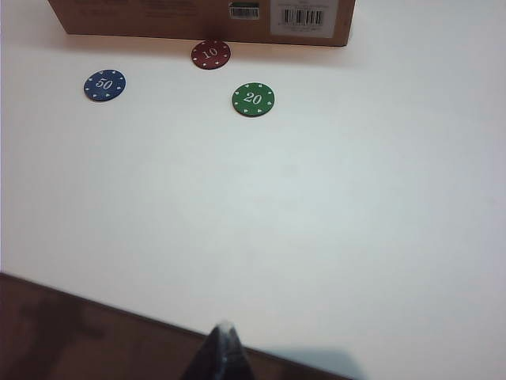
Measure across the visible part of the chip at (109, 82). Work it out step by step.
Physical size ≈ 3.8 cm
Edge pixels: (86, 94), (123, 76)
Size in the image = √((123 - 86)² + (94 - 76)²) = 41 px
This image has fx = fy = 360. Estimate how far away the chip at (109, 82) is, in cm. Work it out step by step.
Depth = focal length × physical size / size in the image = 360 × 3.8 / 41 = 33.4 cm
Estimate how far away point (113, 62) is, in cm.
35.8
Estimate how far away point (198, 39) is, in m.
0.37
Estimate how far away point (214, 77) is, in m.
0.34
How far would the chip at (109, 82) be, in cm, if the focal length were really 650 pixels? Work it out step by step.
Depth = focal length × physical size / size in the image = 650 × 3.8 / 41 = 60.2 cm
